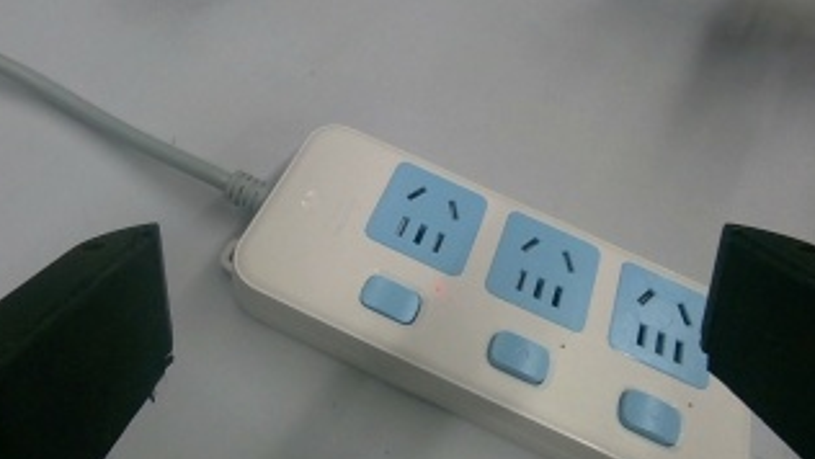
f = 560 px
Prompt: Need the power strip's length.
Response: Around 16.3cm, longest side.

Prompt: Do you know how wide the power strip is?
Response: roughly 7.1cm

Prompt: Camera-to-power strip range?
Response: Around 17.4cm.

